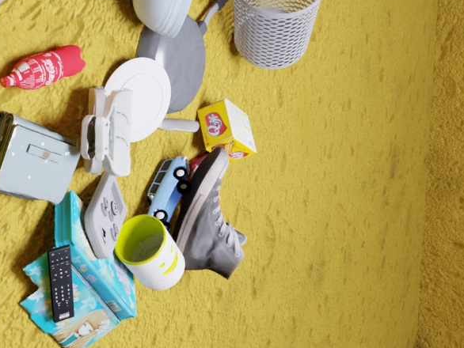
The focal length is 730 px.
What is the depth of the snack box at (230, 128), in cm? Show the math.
Edges: (224, 98), (238, 158)
Actual span ~ 11.4 cm
Apparent span = sqrt((238 - 224)**2 + (158 - 98)**2) = 62 px
Distance from the camera = focal length * actual span / apparent span = 730 * 11.4 / 62 = 134.2 cm
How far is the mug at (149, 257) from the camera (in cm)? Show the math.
Edges: (125, 221), (176, 283)
Actual span ~ 12.4 cm
Apparent span = sqrt((176 - 125)**2 + (283 - 221)**2) = 80 px
Distance from the camera = focal length * actual span / apparent span = 730 * 12.4 / 80 = 113.2 cm
